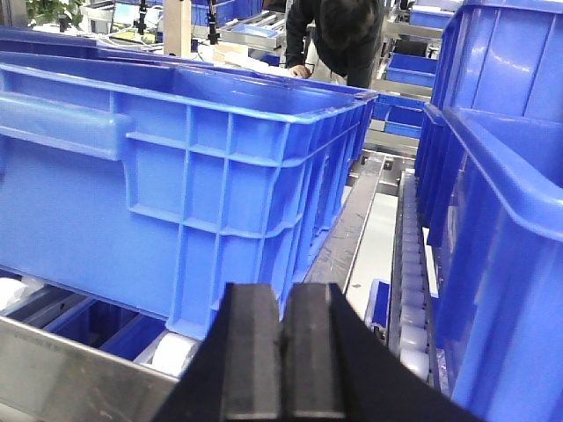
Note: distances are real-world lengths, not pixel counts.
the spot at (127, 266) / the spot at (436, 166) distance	44.9 cm
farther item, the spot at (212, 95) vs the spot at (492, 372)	the spot at (212, 95)
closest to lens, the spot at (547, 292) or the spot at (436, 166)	the spot at (547, 292)
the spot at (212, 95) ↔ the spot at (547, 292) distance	56.7 cm
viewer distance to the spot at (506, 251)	21.2 cm
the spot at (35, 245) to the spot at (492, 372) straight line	30.5 cm
